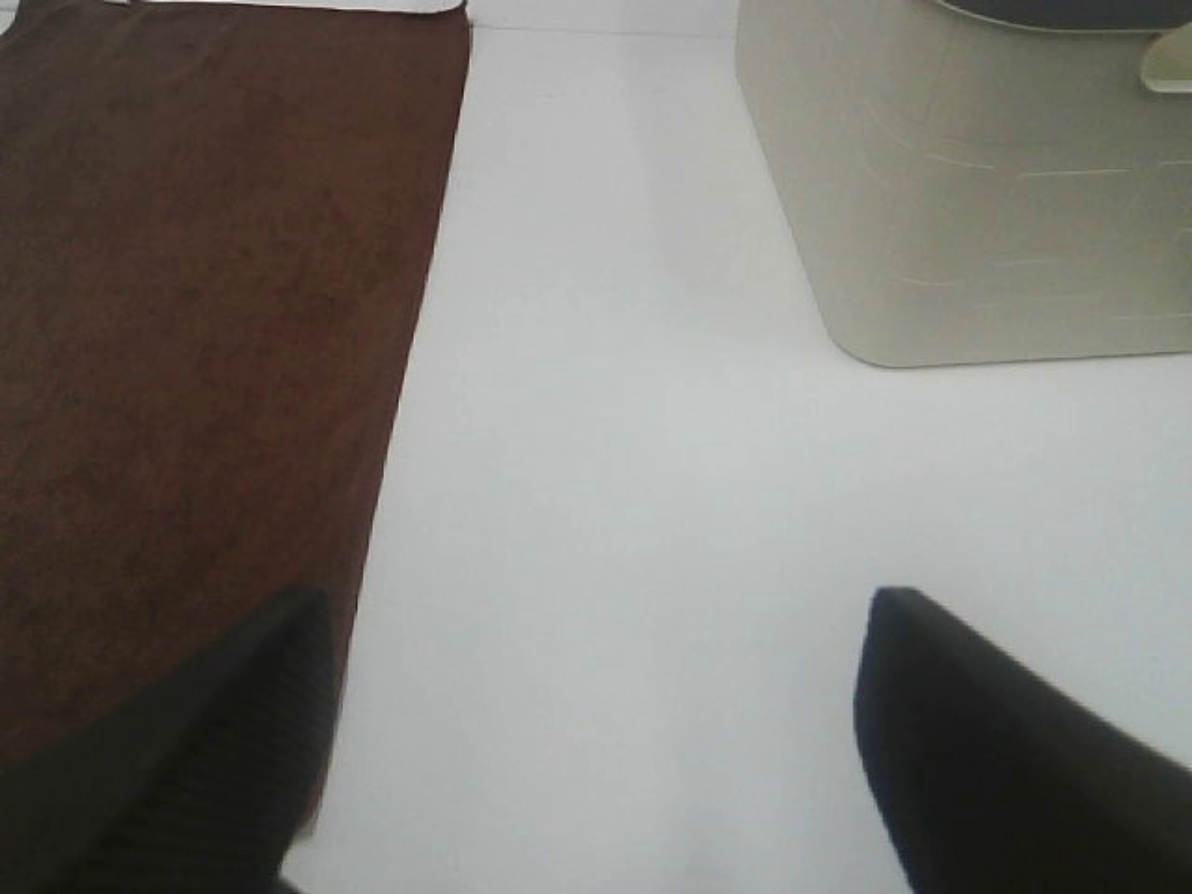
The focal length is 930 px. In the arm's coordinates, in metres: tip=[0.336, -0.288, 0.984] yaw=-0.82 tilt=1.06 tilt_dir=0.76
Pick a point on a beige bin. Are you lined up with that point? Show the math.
Beige bin: pixel (982, 176)
Where the gripper would land if lowered straight down: below the image
Offset right in the image ≈ 0.160 m
Offset up in the image ≈ 0.264 m
Image right, in the arm's axes = (cos(yaw), sin(yaw)) = (cos(-0.82), sin(-0.82)) = (0.682, -0.731)
Image up, in the arm's axes = (-sin(yaw), cos(yaw)) = (0.731, 0.682)
Move = offset right × image right + offset up × image up = 0.160 × (0.682, -0.731) + 0.264 × (0.731, 0.682) = (0.302, 0.063) m
New position = tip + move = (0.336, -0.288) + (0.302, 0.063) = (0.638, -0.225) m
Distance to move = √(0.302² + 0.063²) = 0.309 m
Lined up (within 0.02 m)? 0.309 ≥ 0.02, so no
